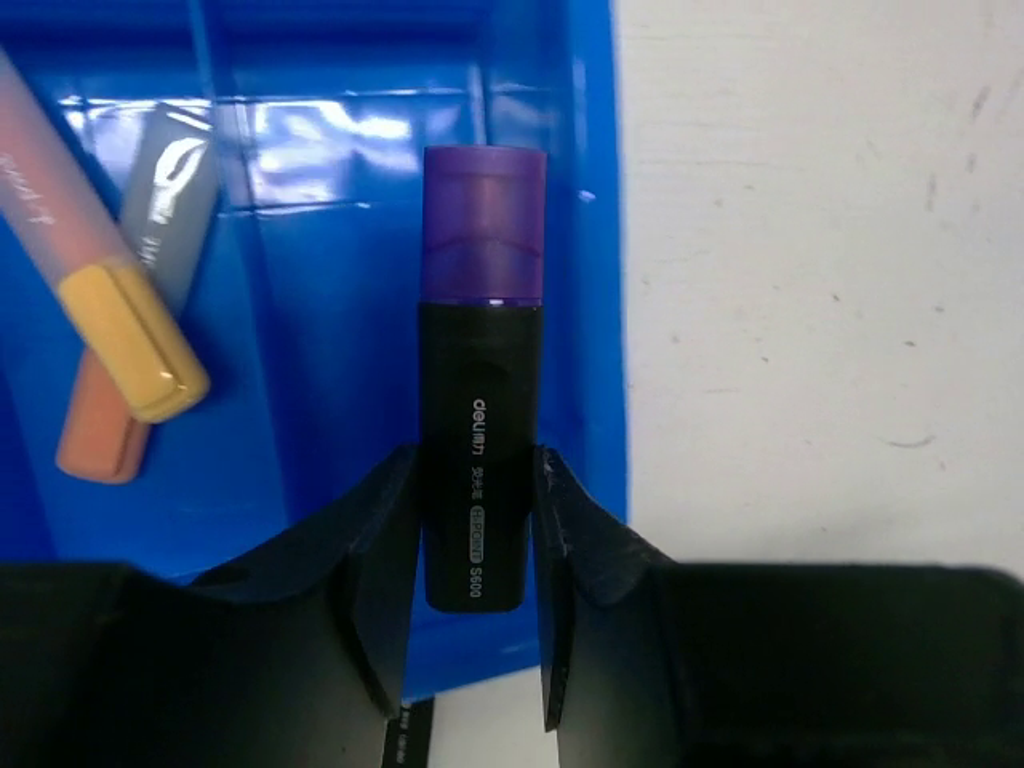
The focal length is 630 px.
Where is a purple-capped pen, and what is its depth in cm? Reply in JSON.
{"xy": [482, 319], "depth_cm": 12.9}
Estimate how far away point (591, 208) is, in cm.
15.4
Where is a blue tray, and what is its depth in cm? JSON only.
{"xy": [328, 95], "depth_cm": 20.2}
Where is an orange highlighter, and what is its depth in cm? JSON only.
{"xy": [61, 224], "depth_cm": 17.0}
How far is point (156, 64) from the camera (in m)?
0.187
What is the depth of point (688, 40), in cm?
23.5
